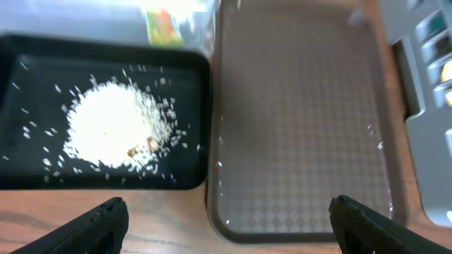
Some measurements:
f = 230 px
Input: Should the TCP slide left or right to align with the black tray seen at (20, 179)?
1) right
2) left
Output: 2
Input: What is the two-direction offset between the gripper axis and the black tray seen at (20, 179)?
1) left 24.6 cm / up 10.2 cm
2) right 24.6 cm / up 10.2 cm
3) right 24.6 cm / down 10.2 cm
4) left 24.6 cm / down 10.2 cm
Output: 4
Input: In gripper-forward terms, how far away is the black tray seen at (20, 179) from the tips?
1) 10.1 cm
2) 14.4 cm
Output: 2
